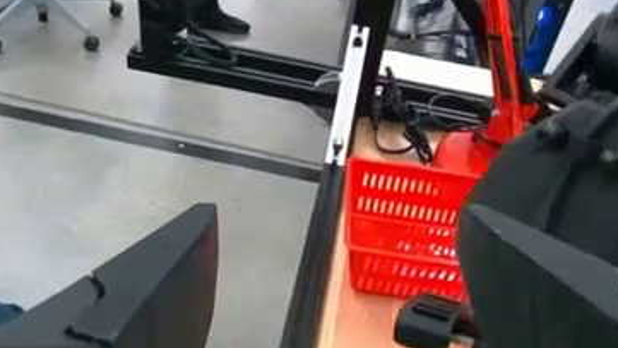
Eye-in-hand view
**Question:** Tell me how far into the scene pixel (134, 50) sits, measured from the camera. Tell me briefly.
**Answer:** The camera sees pixel (134, 50) at a depth of 66.2 cm.

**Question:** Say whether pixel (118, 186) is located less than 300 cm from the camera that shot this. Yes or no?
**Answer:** Yes

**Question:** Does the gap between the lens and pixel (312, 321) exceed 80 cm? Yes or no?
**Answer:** No

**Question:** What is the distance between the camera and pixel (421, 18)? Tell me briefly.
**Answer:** Along the camera's viewing axis, pixel (421, 18) is 260.8 cm out.

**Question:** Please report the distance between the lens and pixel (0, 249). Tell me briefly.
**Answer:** The camera is separated from pixel (0, 249) by 148.7 cm.

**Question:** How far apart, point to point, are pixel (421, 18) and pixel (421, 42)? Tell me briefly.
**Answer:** In the real scene, pixel (421, 18) and pixel (421, 42) are separated by 22.3 cm, point to point.

